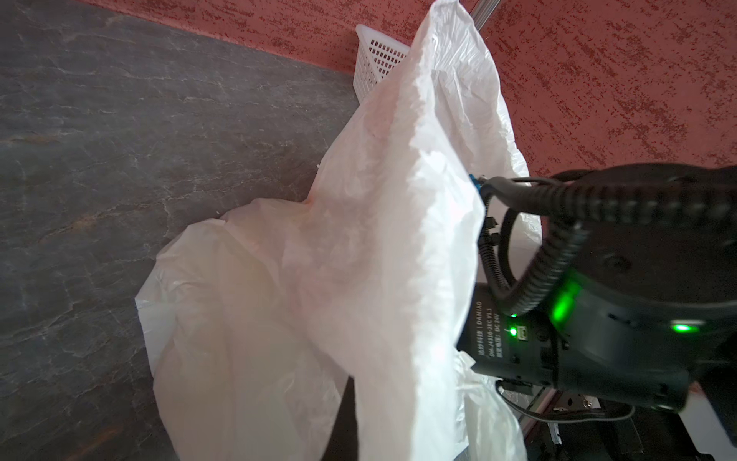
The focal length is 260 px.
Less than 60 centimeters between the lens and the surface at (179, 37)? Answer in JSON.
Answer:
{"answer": true}
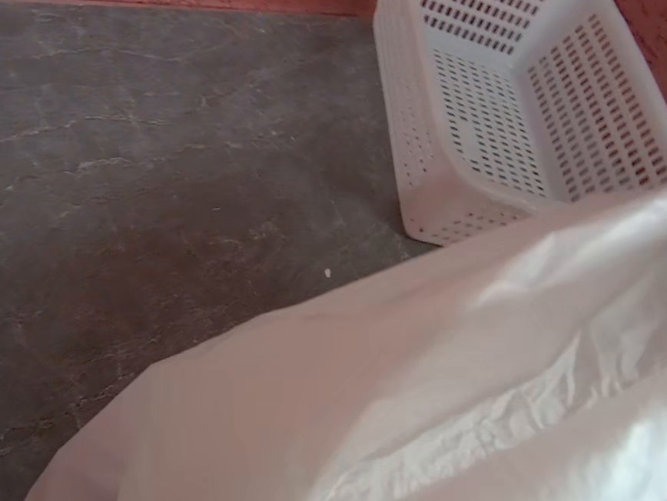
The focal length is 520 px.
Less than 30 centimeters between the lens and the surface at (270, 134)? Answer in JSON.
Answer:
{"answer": false}
